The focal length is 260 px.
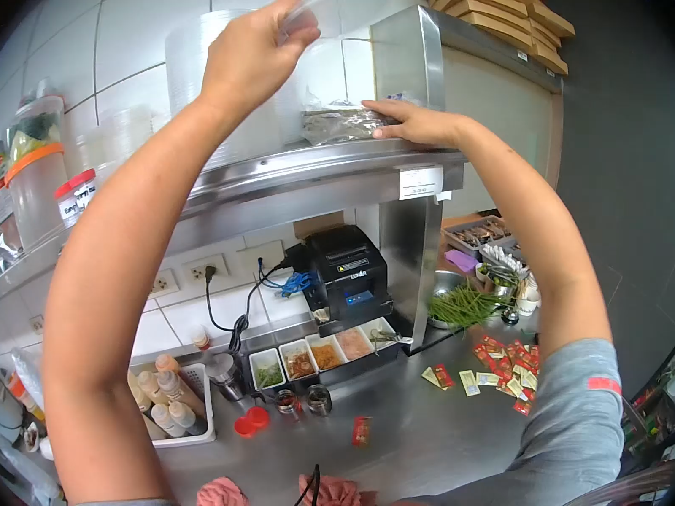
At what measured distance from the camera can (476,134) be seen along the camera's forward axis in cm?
24.1

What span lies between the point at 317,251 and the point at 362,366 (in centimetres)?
41.8

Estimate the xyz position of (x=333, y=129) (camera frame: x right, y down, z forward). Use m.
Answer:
(-0.006, -0.183, 0.354)

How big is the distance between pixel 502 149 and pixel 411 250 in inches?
22.04

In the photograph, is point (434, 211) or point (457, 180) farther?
point (434, 211)

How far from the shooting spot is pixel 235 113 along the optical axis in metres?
0.16

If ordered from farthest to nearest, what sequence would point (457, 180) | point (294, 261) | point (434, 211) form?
point (294, 261), point (434, 211), point (457, 180)

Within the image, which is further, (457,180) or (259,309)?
(259,309)

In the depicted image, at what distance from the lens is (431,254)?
0.60 m

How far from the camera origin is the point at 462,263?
1.16 metres

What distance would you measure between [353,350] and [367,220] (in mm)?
380

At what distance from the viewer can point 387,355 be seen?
2.475 feet

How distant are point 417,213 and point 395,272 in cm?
19.6

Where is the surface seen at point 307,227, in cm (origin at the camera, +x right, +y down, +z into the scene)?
(-7.5, -6.3, 65.5)

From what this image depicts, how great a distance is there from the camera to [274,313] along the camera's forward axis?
2.486 feet

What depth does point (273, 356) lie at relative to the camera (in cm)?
74.3

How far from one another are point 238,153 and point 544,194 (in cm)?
35.7

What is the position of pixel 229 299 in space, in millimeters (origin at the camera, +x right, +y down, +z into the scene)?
(-289, 123, 646)

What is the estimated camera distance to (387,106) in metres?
0.33

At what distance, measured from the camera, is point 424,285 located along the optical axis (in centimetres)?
63.6

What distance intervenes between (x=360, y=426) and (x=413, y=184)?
0.60m

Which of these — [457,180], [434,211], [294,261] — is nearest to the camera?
[457,180]
